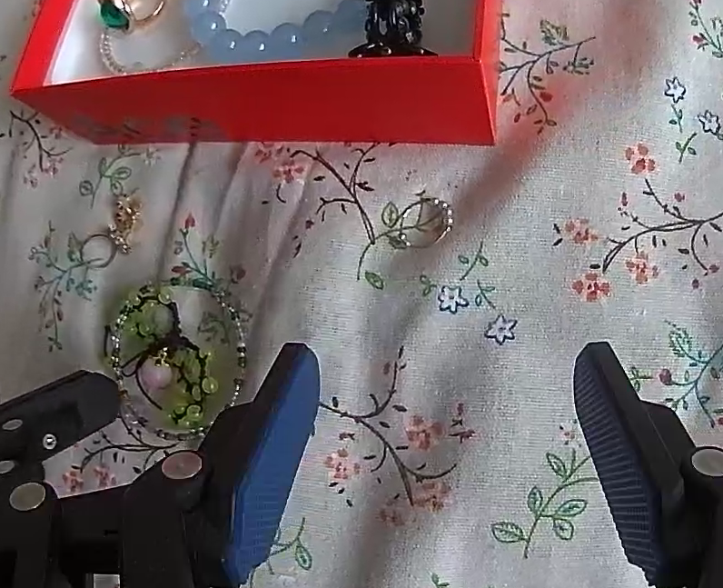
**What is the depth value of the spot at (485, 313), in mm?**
172

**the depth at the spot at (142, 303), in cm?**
20.9

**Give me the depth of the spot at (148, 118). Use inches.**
7.5

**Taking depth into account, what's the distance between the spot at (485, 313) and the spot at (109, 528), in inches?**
5.0

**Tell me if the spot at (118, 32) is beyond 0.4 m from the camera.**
No.

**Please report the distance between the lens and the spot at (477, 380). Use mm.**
168

